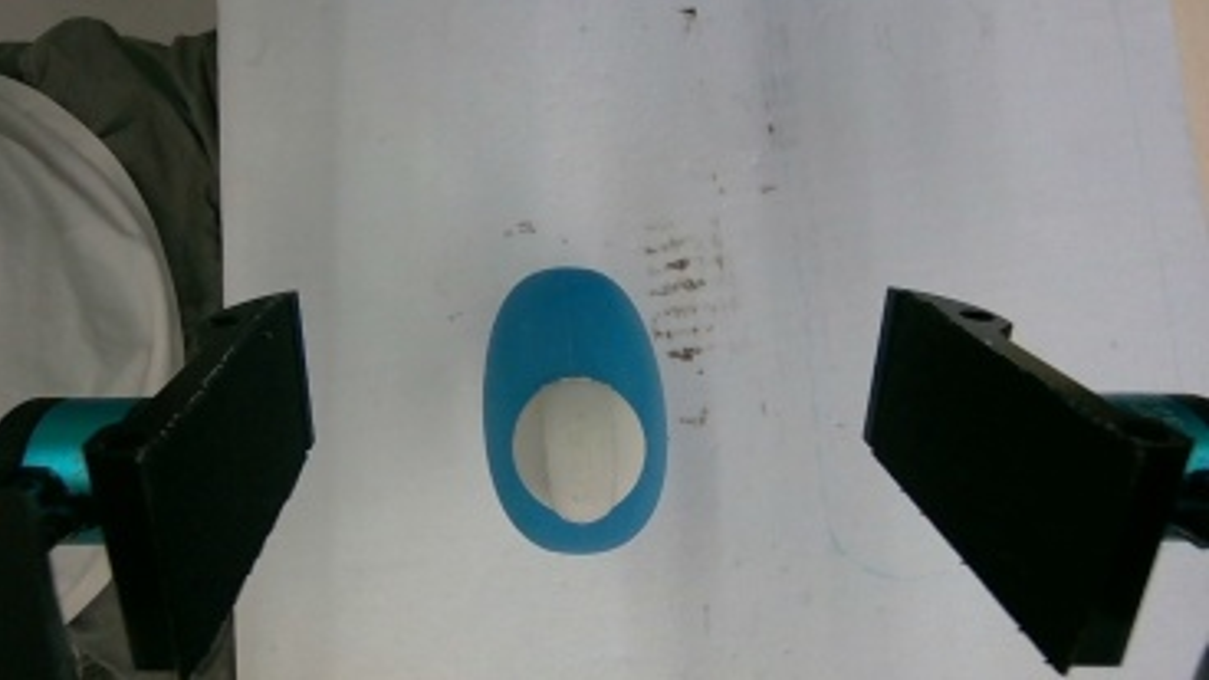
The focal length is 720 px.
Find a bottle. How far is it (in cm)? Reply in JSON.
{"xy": [573, 399], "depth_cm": 17.1}
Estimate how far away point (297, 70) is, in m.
0.39
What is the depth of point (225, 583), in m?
0.08
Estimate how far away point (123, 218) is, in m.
0.40
